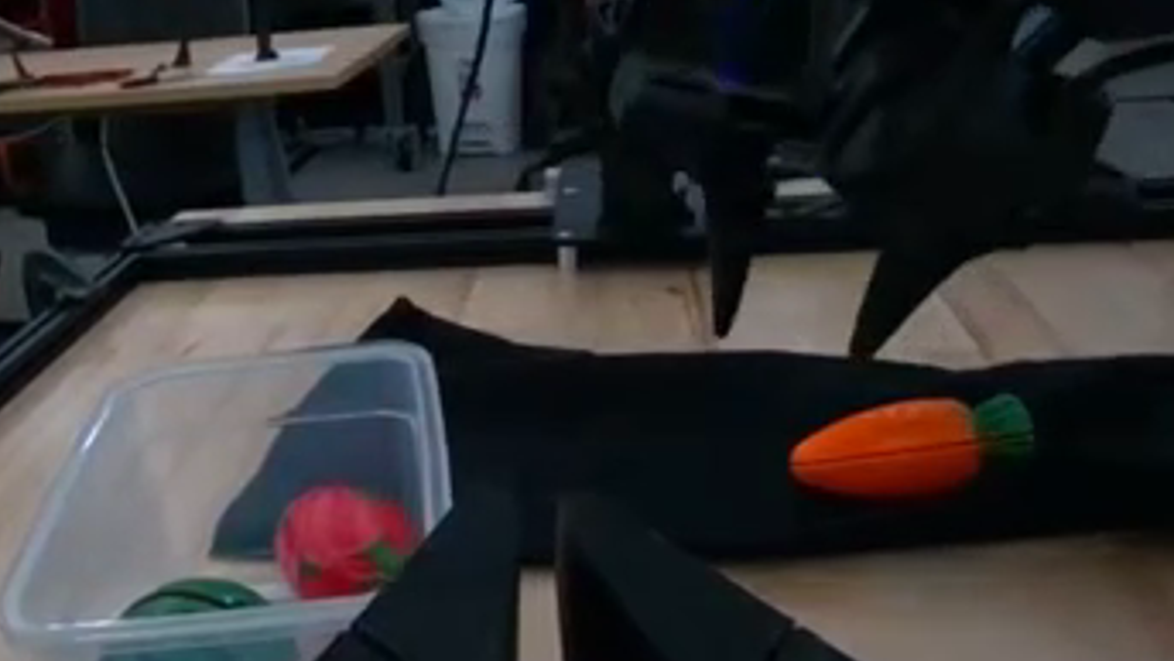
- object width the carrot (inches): 1.6
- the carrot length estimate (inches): 3.6
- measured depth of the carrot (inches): 17.4
